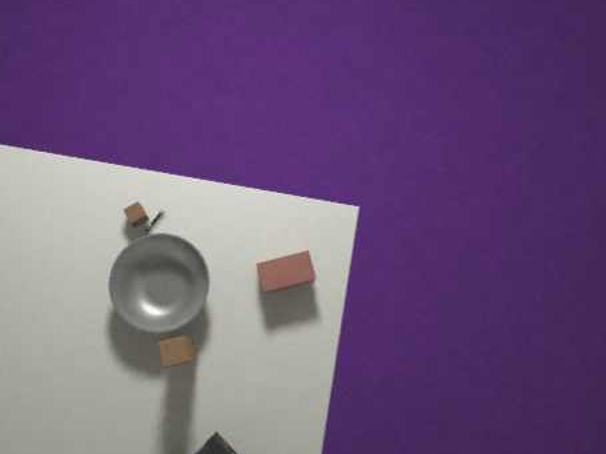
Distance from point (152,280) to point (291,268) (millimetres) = 221
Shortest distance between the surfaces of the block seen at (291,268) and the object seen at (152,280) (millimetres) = 71
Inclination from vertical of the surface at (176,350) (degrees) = 89
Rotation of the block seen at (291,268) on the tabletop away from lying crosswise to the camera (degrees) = 15
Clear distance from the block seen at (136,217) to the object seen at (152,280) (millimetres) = 37
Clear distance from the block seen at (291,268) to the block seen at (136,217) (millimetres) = 190
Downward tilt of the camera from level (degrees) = 76
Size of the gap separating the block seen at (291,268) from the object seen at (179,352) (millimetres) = 127
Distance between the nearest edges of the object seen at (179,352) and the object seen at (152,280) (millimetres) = 14
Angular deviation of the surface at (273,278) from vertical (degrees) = 90
